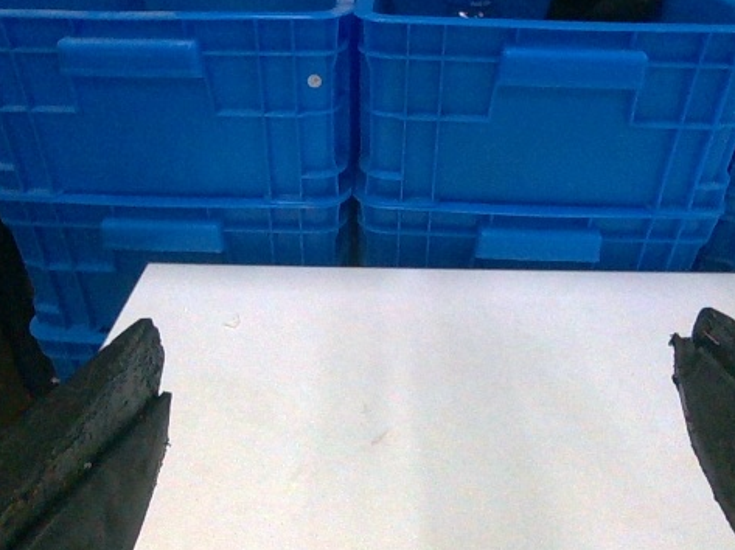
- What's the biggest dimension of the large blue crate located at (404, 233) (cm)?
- 29.5 cm.
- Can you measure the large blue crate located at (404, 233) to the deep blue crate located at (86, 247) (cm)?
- 28.0 cm.
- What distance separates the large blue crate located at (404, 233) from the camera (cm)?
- 53.9 cm.
